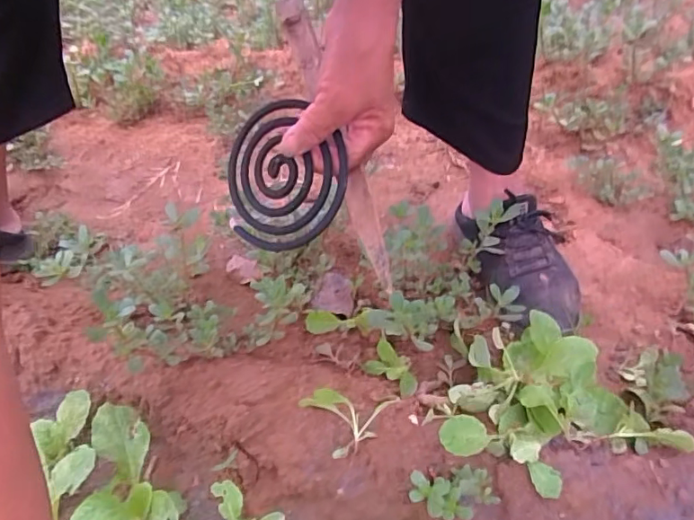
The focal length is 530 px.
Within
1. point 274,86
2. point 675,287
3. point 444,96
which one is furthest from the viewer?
point 274,86

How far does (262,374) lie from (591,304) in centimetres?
40.4

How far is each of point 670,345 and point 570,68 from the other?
55.8 centimetres

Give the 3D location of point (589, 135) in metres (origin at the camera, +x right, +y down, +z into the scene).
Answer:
(0.372, -0.190, 0.836)

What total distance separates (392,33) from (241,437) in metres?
0.339

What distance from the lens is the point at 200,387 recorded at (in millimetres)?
477

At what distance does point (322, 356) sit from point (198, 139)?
0.579 m

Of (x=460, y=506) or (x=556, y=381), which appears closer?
(x=460, y=506)

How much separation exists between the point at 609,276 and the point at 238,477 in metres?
0.501

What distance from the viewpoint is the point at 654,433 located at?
16.33 inches

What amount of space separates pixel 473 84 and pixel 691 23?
816mm

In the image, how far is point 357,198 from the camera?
1.356 ft

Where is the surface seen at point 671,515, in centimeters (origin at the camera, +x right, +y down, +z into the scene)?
(23.3, 18.4, 37.3)

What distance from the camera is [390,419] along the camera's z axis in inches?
17.21

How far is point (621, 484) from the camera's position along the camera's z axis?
1.260 feet

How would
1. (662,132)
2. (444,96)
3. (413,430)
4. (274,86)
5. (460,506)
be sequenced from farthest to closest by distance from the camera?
(274,86), (662,132), (444,96), (413,430), (460,506)

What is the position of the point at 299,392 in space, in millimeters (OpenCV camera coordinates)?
(-43, 121, 473)

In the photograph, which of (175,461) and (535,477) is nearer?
(535,477)

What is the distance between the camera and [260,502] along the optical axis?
437 millimetres

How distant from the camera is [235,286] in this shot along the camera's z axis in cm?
66.8

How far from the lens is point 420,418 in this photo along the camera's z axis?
0.435 meters

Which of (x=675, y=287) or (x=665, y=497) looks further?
(x=675, y=287)

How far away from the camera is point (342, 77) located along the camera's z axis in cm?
37.2
